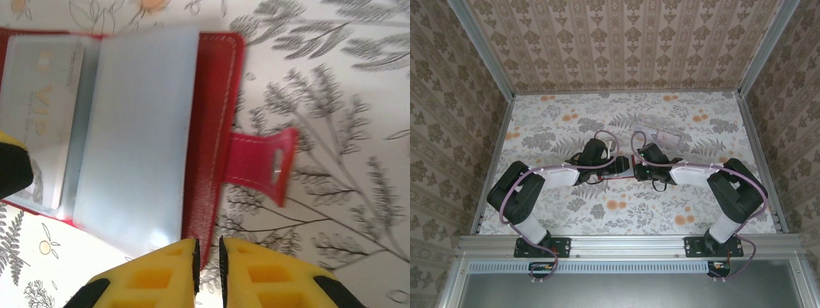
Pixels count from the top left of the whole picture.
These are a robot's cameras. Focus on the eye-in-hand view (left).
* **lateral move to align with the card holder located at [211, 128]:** Right by 0.1 cm.
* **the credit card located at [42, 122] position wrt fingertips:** Left by 9.0 cm / up by 3.1 cm / forward by 6.0 cm.
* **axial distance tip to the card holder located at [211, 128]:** 3.4 cm.
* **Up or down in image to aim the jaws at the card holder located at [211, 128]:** Up.
